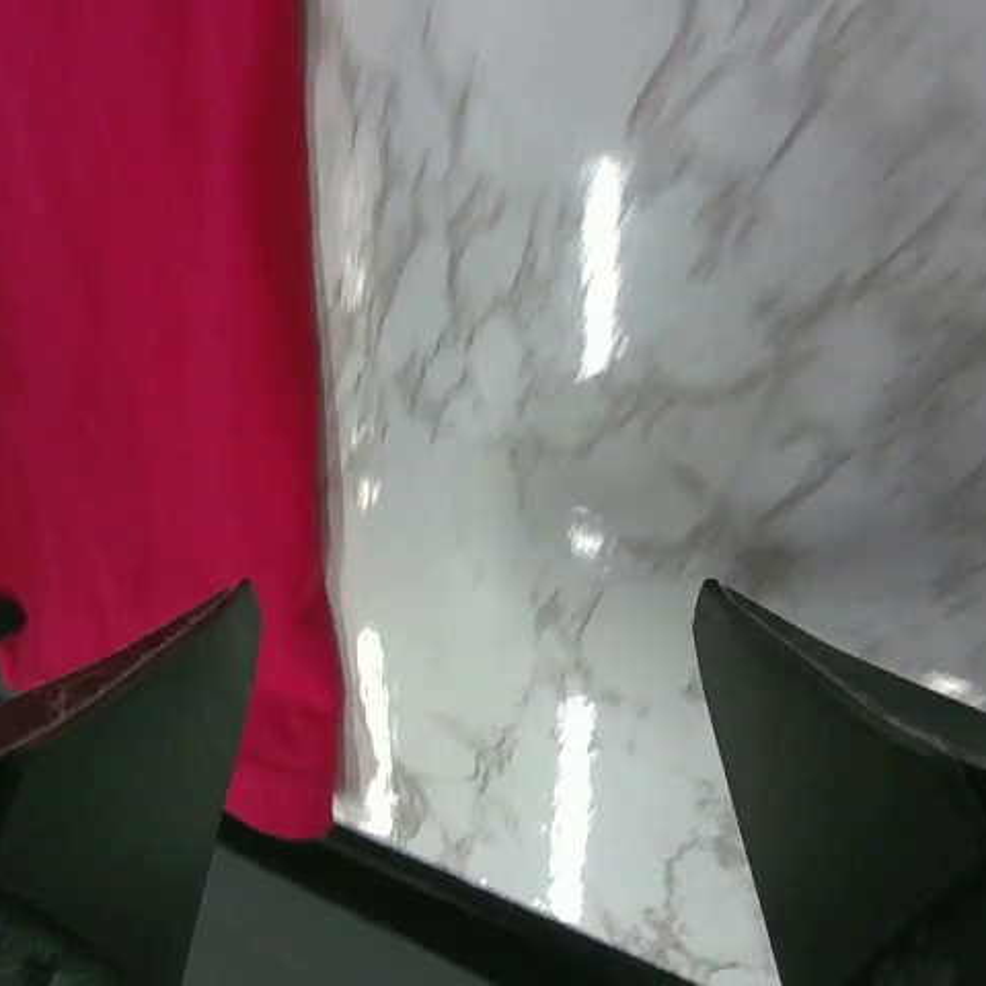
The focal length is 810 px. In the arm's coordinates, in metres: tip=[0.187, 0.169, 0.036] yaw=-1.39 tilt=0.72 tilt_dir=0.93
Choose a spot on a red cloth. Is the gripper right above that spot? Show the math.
Red cloth: at (81, 169)
Where the gripper would land: (544, 551)
Offset right in the image ≈ -0.122 m
Offset up in the image ≈ 0.078 m
Image right, in the arm's axes = (cos(yaw), sin(yaw)) = (cos(-1.39), sin(-1.39)) = (0.180, -0.984)
Image up, in the arm's axes = (-sin(yaw), cos(yaw)) = (0.984, 0.180)
Move = offset right × image right + offset up × image up = -0.122 × (0.180, -0.984) + 0.078 × (0.984, 0.180) = (0.055, 0.134) m
Target = tip + move = (0.187, 0.169) + (0.055, 0.134) = (0.242, 0.303) m
Distance to move = √(0.055² + 0.134²) = 0.145 m
Lined up (within 0.02 m)? 0.145 ≥ 0.02, so no
